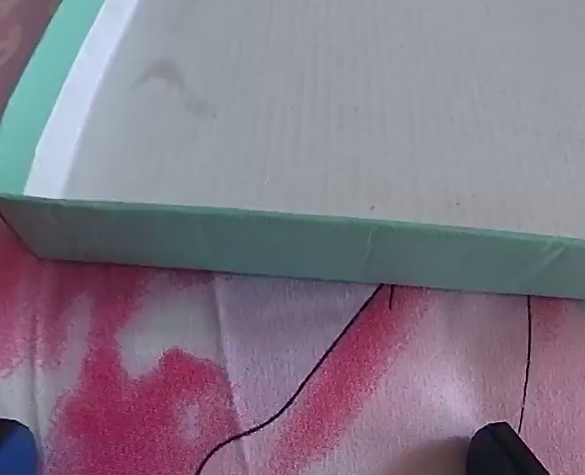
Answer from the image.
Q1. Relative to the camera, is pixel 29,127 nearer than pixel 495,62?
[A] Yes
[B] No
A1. A

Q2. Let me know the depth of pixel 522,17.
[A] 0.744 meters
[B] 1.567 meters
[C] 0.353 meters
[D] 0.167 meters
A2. D

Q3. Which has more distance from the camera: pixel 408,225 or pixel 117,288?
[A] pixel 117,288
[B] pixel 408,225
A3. A

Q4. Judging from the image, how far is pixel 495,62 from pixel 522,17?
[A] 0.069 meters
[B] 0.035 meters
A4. B

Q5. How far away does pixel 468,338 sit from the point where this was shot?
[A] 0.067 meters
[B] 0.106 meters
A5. B

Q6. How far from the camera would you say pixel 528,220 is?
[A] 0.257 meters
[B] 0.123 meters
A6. B

